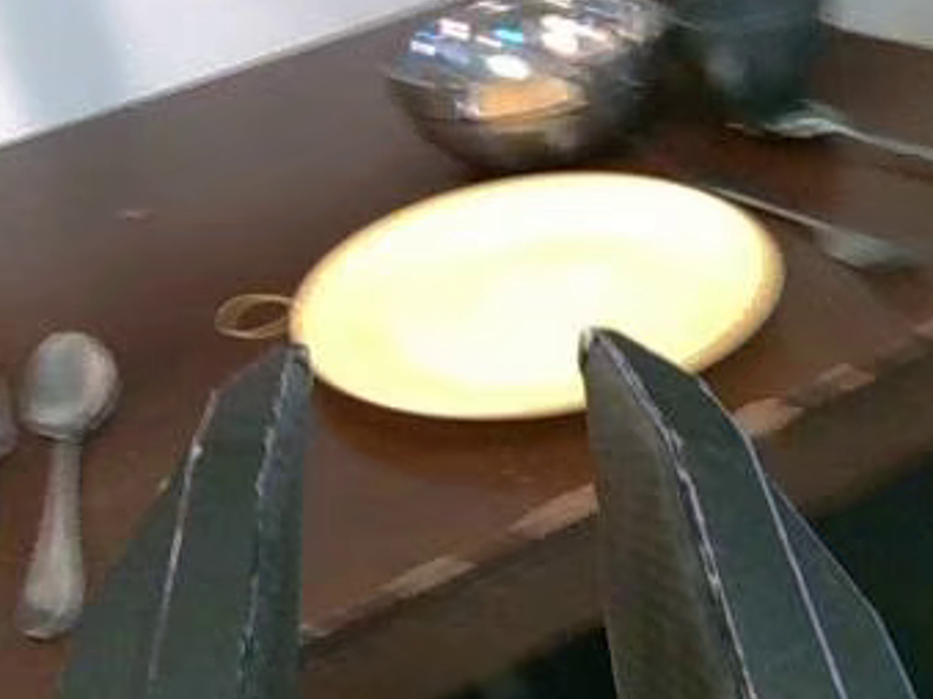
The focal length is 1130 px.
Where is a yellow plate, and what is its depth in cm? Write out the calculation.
Pixel: (447, 312)
Edge pixels: (296, 336), (776, 256)
Size in the image = √((776 − 296)² + (336 − 256)²) = 487 px
Actual size ≈ 20.9 cm
Distance from the camera = focal length × actual size / size in the image = 1130 × 20.9 / 487 = 48.5 cm
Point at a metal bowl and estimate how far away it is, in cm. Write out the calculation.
Pixel: (477, 59)
Edge pixels: (398, 100), (662, 60)
Size in the image = √((662 − 398)² + (100 − 60)²) = 267 px
Actual size ≈ 14.8 cm
Distance from the camera = focal length × actual size / size in the image = 1130 × 14.8 / 267 = 62.6 cm
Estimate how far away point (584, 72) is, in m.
0.609
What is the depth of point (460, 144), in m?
0.634
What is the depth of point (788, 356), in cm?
44.6
